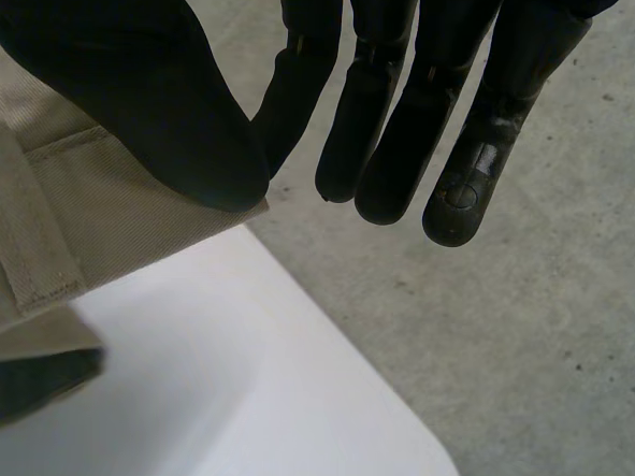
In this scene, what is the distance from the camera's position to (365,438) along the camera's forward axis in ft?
1.394

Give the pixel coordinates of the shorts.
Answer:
(67, 216)

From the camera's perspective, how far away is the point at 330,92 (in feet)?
1.812

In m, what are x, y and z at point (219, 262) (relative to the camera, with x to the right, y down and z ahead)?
(-0.105, 0.026, 0.455)

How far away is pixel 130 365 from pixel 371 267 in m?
0.371

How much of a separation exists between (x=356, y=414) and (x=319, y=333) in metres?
0.111

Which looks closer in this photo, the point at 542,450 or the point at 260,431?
the point at 260,431

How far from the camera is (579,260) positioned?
0.527 metres

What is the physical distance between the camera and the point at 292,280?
584mm

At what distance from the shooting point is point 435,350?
1.887 ft

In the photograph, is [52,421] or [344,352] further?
[344,352]

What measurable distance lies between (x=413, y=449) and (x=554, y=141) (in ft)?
1.346

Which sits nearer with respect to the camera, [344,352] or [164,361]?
[164,361]

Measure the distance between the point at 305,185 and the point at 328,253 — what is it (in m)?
0.097

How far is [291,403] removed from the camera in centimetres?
36.4

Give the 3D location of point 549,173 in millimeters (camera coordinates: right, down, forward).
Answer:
(288, -80, 520)

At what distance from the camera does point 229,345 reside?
1.163 ft

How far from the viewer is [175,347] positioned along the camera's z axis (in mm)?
300
